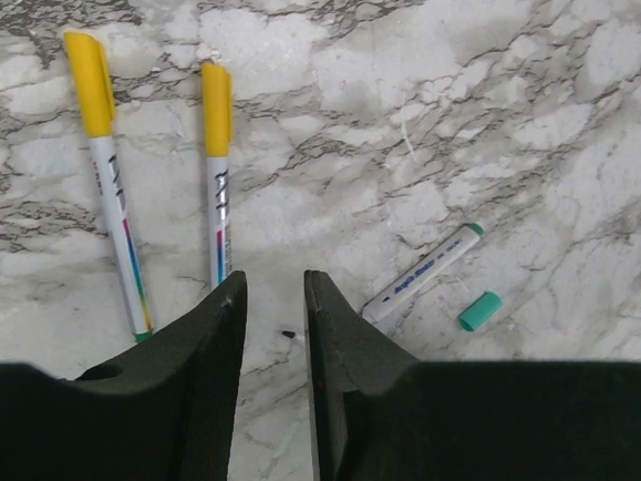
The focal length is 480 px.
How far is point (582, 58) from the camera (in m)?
0.32
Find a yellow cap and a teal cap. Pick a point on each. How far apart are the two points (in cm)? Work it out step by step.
Yellow cap: at (84, 49), depth ≈ 19.2 cm
Teal cap: at (485, 306), depth ≈ 32.3 cm
Offset across the image ≈ 24.7 cm
Depth offset = 32.3 - 19.2 = 13.1 cm
Distance = √(offset across the image² + depth offset²) = √(24.7² + 13.1²) = 28.0 cm
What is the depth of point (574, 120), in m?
0.33
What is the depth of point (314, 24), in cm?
24.1
